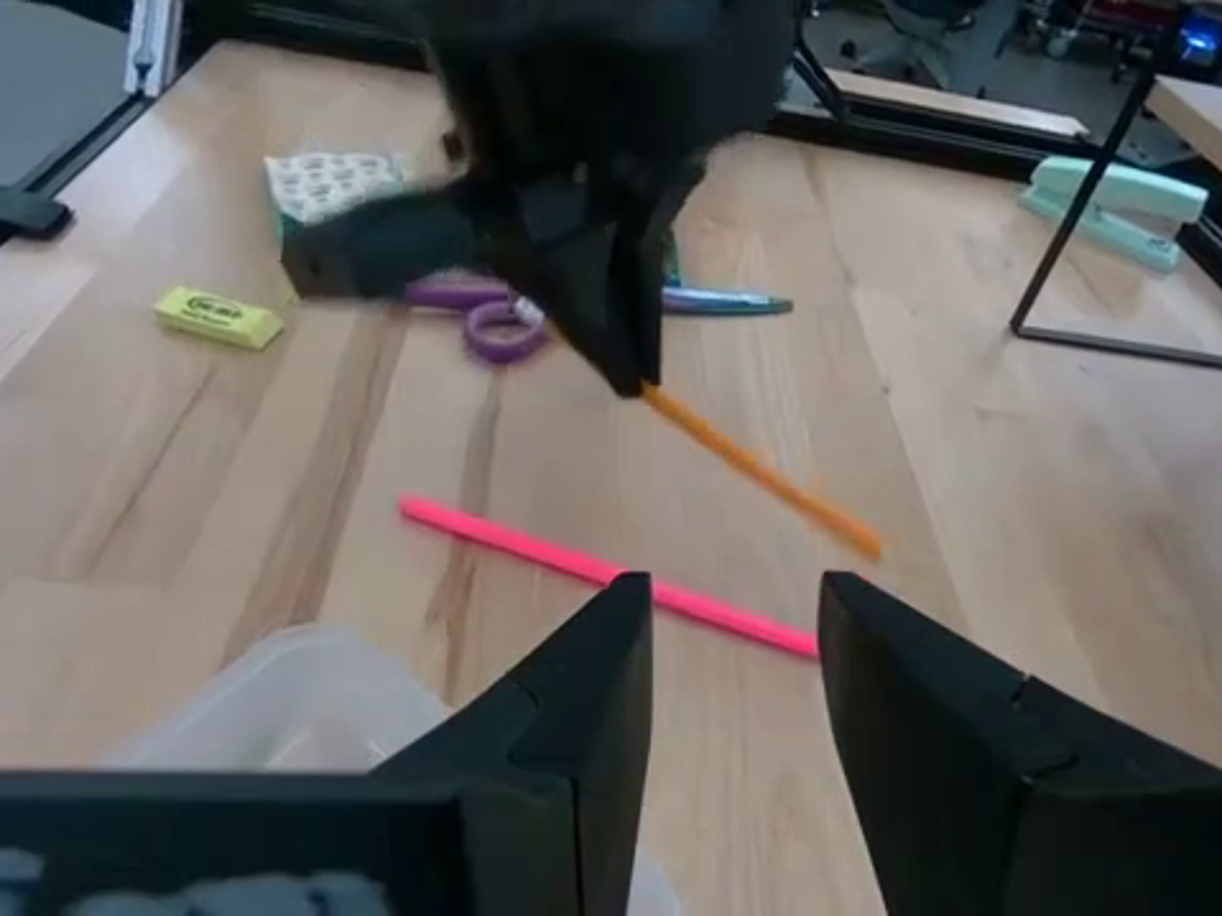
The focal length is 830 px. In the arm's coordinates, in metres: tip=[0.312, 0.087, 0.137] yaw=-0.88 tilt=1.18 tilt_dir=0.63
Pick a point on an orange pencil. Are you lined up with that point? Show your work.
Orange pencil: pixel (845, 524)
Going straight down, the gripper lands: below the picture
Gap right in the picture ~ 0.094 m
Gap up in the picture ~ 0.164 m
Picture right, in the arm's axes = (cos(yaw), sin(yaw)) = (cos(-0.88), sin(-0.88)) = (0.637, -0.771)
Picture up, in the arm's axes = (-sin(yaw), cos(yaw)) = (0.771, 0.637)
Move = gap right * picture right + gap up * picture up = 0.094 * (0.637, -0.771) + 0.164 * (0.771, 0.637) = (0.186, 0.032) m
Target = tip + move = (0.312, 0.087) + (0.186, 0.032) = (0.498, 0.119) m
Distance to move = sqrt(0.186**2 + 0.032**2) = 0.189 m
Lined up (within 0.02 m)? 0.189 >= 0.02, so no
